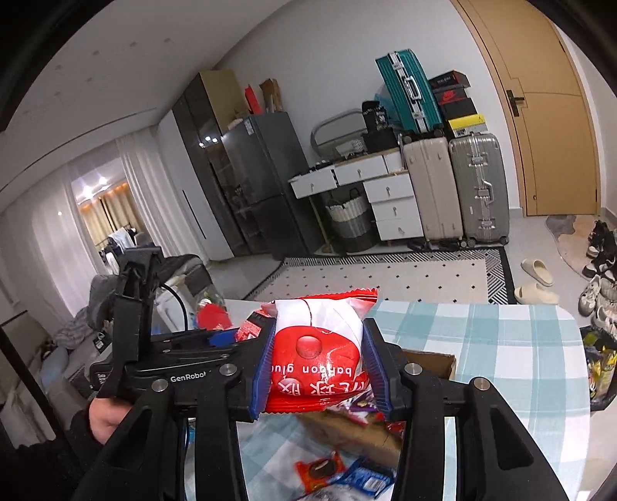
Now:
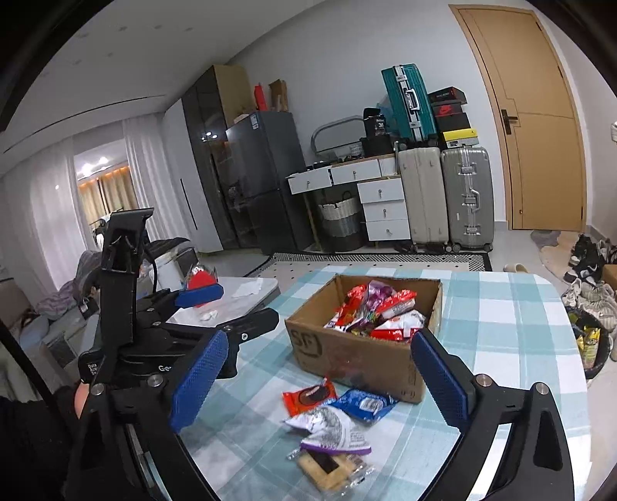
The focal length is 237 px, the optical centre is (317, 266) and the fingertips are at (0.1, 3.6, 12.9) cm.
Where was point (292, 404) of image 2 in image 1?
[304, 476]
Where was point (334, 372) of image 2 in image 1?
[341, 444]
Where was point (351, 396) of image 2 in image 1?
[357, 477]
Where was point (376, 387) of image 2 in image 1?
[381, 463]
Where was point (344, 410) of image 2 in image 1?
[349, 489]
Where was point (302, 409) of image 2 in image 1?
[313, 481]
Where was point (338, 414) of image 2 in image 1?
[342, 499]
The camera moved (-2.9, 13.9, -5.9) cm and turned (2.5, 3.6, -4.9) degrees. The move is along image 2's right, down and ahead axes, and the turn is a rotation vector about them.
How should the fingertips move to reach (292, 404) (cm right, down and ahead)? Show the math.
Same point in image 1: (304, 476)
Lens distortion: too large to triangulate
Estimated depth ~ 31.8 cm
Right of the camera ~ -3.8 cm
Down from the camera ~ 21.2 cm
Offset = (right, down, depth) - fingertips = (-3.8, 21.2, 31.8) - (0.1, 3.6, 12.9) = (-3.9, 17.6, 18.9) cm
Between the fingers? no
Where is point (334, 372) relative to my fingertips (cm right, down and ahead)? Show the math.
Same point in image 1: (341, 444)
Lens distortion: too large to triangulate
Estimated depth ~ 34.4 cm
Right of the camera ~ 2.7 cm
Down from the camera ~ 16.5 cm
Offset = (right, down, depth) - fingertips = (2.7, 16.5, 34.4) - (0.1, 3.6, 12.9) = (2.6, 12.9, 21.5) cm
Between the fingers? no
